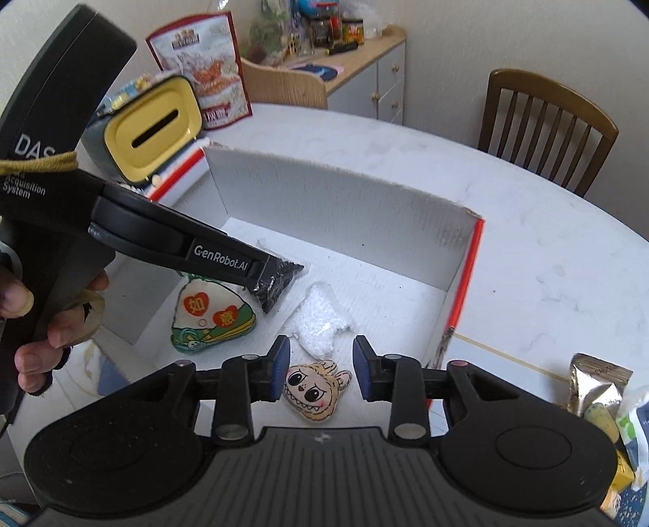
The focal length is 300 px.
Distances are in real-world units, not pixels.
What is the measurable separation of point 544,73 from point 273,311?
104.2cm

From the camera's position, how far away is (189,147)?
0.466 m

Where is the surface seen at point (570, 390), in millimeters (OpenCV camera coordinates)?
(216, 103, 184)

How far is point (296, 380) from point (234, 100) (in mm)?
489

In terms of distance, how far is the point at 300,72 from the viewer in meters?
0.473

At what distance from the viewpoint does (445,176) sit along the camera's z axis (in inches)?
14.83

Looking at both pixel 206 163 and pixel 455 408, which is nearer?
pixel 455 408

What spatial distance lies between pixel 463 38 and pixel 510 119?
0.997ft

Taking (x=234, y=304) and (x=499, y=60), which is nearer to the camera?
(x=234, y=304)

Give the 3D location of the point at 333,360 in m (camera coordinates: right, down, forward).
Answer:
(0.008, 0.076, 0.256)

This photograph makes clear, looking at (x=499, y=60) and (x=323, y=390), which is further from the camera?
(x=499, y=60)

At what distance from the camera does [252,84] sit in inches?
20.58

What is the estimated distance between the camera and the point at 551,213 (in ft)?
1.075

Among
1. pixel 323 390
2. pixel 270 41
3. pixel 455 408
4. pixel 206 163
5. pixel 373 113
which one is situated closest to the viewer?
pixel 455 408

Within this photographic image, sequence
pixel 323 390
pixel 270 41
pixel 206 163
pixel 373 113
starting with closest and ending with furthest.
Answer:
pixel 323 390, pixel 206 163, pixel 270 41, pixel 373 113

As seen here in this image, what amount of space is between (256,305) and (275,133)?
32.1 centimetres

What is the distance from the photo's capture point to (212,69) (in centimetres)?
40.9

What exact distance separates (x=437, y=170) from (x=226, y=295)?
12.54 inches

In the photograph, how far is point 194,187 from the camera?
0.957 ft

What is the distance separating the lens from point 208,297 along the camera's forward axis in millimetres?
239

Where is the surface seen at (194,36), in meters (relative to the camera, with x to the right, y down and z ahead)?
(-0.214, -0.390, 0.353)

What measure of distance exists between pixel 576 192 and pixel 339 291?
98.1 cm

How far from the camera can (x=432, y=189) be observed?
0.363 meters
